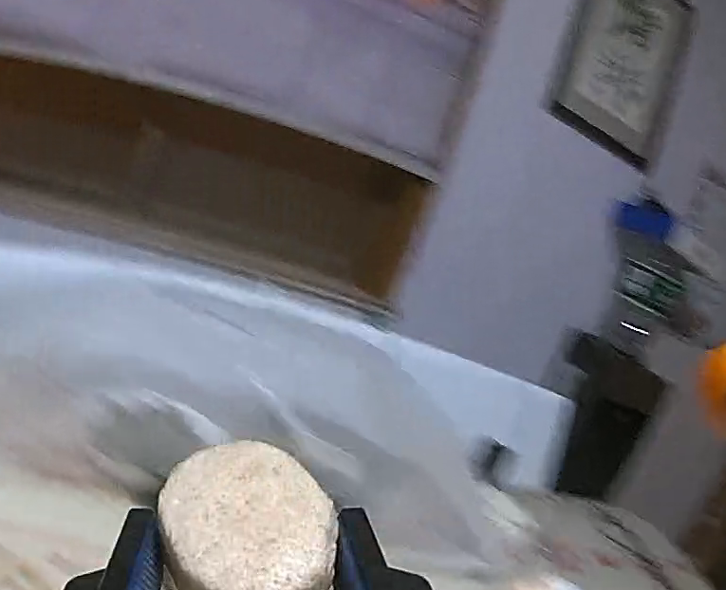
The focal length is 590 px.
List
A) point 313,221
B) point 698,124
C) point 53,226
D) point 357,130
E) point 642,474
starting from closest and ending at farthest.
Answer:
1. point 53,226
2. point 357,130
3. point 313,221
4. point 698,124
5. point 642,474

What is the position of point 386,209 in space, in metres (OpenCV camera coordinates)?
(0.075, -0.255, 1.733)

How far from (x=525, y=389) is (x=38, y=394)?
1021 mm

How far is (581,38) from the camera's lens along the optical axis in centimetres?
164.2

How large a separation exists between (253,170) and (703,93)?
1.68 meters

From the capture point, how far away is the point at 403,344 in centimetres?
116.5

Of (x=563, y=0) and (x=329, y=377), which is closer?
(x=329, y=377)

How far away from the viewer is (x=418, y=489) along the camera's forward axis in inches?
26.49

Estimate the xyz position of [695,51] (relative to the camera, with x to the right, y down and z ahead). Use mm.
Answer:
(1266, -922, 1782)

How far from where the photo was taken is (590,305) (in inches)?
75.38

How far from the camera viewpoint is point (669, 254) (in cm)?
169.7

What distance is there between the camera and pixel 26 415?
521mm

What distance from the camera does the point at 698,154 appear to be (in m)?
1.90

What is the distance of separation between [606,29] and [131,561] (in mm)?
2020

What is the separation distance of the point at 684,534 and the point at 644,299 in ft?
5.34

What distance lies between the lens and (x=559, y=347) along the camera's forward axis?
1921 mm

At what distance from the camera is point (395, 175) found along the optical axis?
1.70m

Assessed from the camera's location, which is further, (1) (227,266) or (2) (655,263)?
(2) (655,263)

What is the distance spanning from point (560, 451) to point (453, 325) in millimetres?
531

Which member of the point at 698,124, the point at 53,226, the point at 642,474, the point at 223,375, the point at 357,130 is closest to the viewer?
the point at 223,375

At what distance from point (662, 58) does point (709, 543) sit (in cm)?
219.7

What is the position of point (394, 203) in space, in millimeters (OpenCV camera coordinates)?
(97, -270, 1713)

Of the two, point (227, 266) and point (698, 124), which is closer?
point (227, 266)
